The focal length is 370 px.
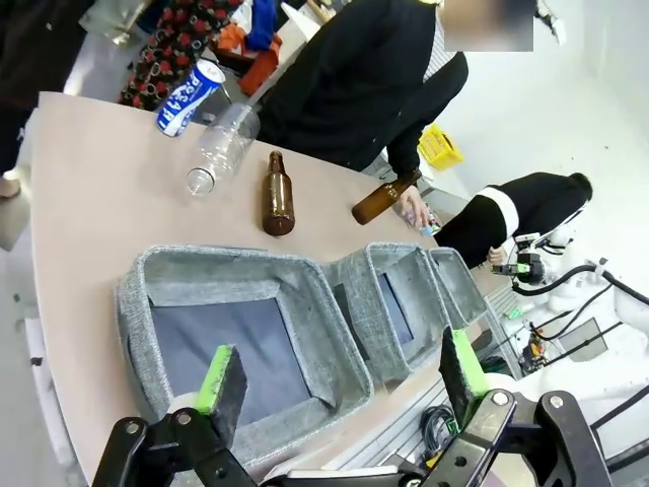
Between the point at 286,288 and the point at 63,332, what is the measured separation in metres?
0.322

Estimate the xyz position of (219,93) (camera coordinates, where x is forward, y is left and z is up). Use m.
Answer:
(2.368, 0.761, 1.103)

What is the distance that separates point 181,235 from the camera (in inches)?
18.49

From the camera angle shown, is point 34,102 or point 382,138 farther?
point 382,138

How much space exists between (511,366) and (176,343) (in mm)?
1823

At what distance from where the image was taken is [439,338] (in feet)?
2.497

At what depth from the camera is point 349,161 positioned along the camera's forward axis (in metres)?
1.040

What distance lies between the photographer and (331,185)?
0.879 m

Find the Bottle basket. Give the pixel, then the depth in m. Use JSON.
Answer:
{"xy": [204, 266], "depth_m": 0.413}

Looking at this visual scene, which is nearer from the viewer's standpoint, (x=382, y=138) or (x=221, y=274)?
(x=221, y=274)

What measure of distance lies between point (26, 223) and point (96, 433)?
119.4cm

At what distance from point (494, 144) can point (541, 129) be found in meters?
0.506

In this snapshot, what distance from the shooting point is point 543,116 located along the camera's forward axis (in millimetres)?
2943

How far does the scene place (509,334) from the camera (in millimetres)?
1834

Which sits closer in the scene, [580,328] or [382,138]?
[382,138]

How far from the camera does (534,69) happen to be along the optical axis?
8.612ft

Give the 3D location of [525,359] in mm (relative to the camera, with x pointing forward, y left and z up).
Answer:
(1821, -1129, -624)

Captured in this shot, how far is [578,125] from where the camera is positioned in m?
2.757
